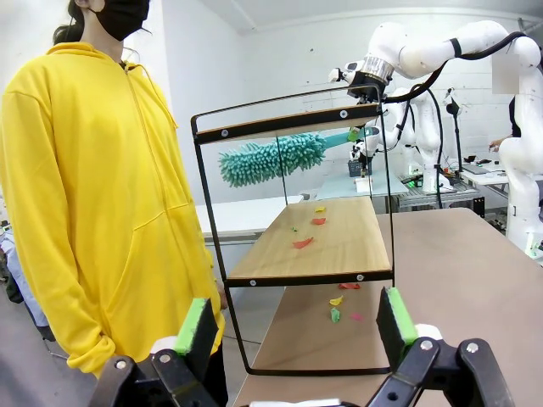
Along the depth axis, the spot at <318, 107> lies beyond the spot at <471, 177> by 143 cm.
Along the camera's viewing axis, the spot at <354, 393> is 34 cm out.
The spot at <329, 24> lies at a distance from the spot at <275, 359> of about 363 cm.
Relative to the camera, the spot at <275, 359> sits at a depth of 43 cm.
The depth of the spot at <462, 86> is 286 cm.
